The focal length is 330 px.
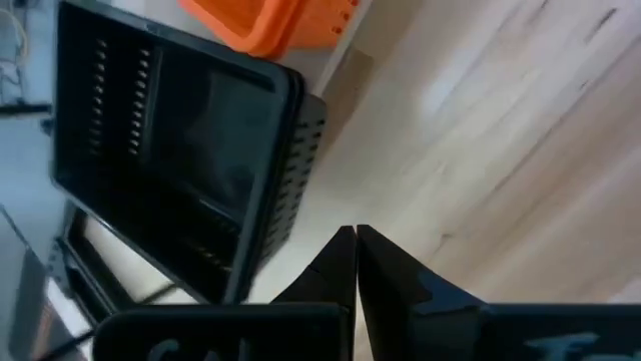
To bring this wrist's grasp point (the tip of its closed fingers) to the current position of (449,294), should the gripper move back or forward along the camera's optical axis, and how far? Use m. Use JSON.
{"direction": "back", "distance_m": 0.048}

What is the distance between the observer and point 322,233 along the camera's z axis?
248 mm

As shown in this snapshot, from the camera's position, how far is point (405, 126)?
0.205 m

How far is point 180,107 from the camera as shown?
250 mm

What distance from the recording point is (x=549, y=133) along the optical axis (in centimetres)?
17.0

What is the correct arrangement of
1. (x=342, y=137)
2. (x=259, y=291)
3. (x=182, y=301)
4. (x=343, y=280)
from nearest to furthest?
1. (x=343, y=280)
2. (x=342, y=137)
3. (x=259, y=291)
4. (x=182, y=301)

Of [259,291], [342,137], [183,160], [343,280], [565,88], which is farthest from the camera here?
[259,291]

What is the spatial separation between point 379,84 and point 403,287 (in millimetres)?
169

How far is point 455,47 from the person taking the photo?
0.185 metres

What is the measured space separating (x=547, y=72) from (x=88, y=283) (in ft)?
1.699

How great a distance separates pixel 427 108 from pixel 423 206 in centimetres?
6.1

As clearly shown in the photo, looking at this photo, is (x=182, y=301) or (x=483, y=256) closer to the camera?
(x=483, y=256)

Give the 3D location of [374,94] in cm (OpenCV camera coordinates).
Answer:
(3.3, -5.8, 21.2)

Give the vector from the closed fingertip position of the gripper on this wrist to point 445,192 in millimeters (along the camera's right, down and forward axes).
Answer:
(65, -14, 91)

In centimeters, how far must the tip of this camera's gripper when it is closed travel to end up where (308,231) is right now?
14.6

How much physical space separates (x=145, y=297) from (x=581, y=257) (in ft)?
1.363

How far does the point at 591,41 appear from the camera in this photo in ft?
0.514

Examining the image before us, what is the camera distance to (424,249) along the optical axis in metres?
0.212

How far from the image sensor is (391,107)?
20.8 cm

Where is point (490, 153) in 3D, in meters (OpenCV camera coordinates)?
(0.096, -0.017, 0.185)

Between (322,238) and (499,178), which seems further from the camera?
(322,238)

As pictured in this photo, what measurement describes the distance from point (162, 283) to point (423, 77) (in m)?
0.338

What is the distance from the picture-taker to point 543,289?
0.182m

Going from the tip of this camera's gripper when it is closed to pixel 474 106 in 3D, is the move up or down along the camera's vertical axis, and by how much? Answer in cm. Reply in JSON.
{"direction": "up", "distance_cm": 6.3}

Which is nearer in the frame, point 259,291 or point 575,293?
point 575,293

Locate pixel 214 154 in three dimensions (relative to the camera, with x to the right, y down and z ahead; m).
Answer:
(-0.082, -0.022, 0.245)

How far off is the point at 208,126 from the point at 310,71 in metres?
0.086
